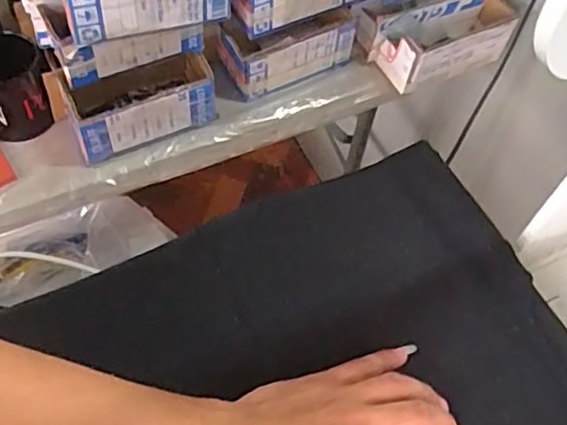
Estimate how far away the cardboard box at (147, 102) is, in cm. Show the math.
Edge pixels: (70, 122), (214, 79)
Real size ≈ 17.0 cm
Apparent size = sqrt((214 - 70)^2 + (122 - 79)^2) = 150 px
Focal length ≈ 620 px
Depth = focal length * real size / apparent size = 620 * 17.0 / 150 = 70.3 cm
